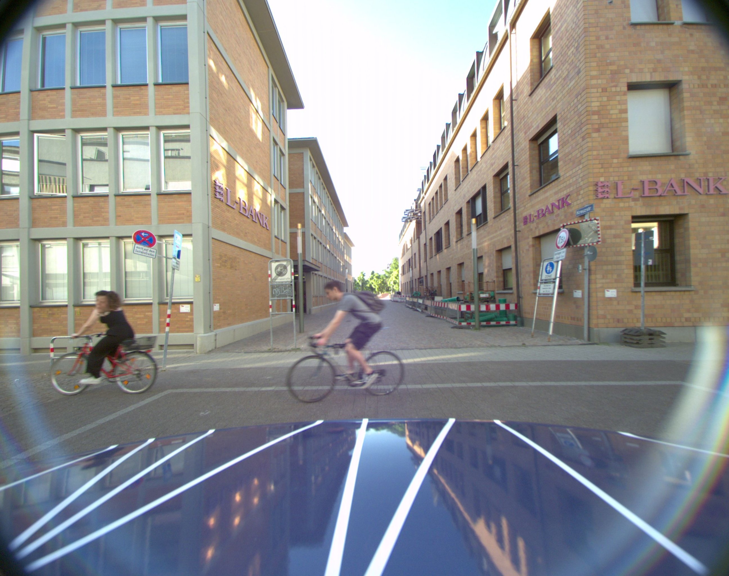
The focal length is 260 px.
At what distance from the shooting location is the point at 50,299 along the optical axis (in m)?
7.65

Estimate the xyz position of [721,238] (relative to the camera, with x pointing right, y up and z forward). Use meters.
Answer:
(9.76, 1.44, 7.03)

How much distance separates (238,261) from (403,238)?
45.6 meters

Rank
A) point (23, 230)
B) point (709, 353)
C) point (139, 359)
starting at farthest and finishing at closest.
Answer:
point (23, 230) > point (709, 353) > point (139, 359)

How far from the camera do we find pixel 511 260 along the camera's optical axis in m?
11.8

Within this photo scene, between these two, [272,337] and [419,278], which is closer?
[272,337]

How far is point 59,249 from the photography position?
7.61 meters

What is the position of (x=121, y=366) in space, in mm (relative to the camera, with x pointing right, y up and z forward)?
(-3958, -1227, 4138)

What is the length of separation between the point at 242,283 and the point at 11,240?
6.19 m

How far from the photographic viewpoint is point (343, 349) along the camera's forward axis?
356cm

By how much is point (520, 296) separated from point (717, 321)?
488cm

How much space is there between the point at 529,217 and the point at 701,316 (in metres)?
5.36

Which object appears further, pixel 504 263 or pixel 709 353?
pixel 504 263

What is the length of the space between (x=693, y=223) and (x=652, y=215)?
1086 mm

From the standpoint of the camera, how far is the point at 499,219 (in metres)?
12.3

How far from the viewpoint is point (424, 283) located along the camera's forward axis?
1224 inches

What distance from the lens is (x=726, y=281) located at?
22.9 feet

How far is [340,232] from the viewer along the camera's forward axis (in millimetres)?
38964

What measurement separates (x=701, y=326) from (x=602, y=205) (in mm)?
4229

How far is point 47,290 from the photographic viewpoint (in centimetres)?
770

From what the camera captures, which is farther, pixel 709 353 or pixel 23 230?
pixel 23 230

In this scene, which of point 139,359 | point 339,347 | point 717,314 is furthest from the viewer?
point 717,314

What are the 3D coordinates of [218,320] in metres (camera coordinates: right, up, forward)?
(-4.76, -0.96, 8.26)
